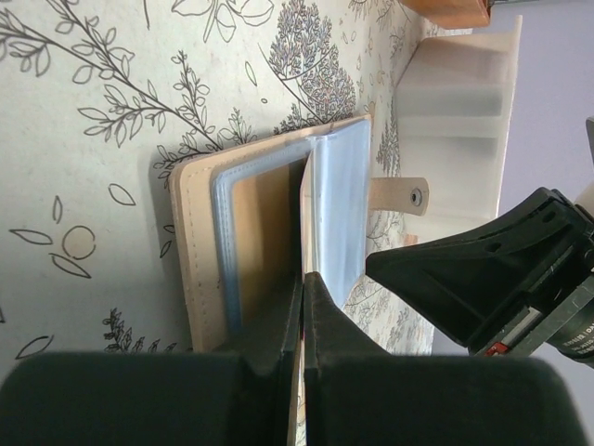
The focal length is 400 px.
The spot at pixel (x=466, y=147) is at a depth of 11.3 in.
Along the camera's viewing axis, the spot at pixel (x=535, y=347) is 8.2 in out.
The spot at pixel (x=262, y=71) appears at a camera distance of 5.4 in.
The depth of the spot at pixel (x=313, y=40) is 6.6 in.
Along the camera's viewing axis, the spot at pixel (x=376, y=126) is 10.3 in out.
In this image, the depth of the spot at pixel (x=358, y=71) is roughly 8.7 in.
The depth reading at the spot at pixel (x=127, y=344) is 3.9 in.
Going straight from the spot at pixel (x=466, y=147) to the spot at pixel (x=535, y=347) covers 5.7 in.
